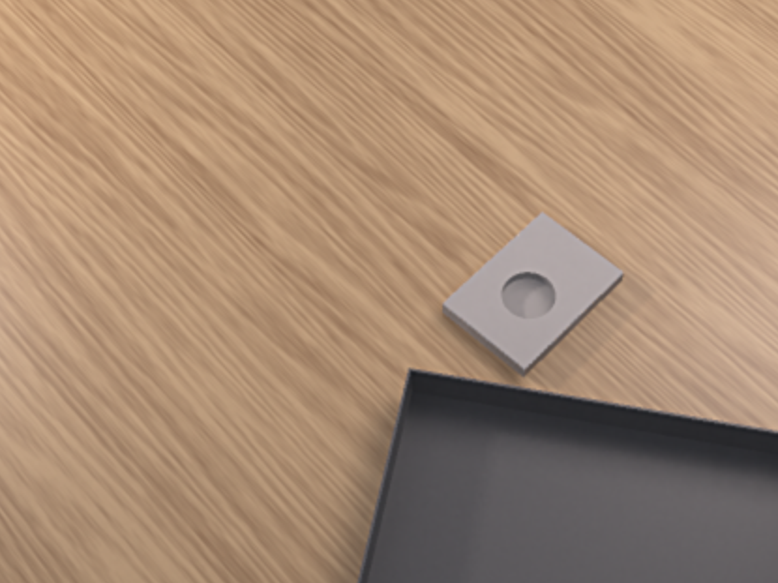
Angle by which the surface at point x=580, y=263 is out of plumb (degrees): 90°
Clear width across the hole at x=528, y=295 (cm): 3 cm
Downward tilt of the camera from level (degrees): 58°
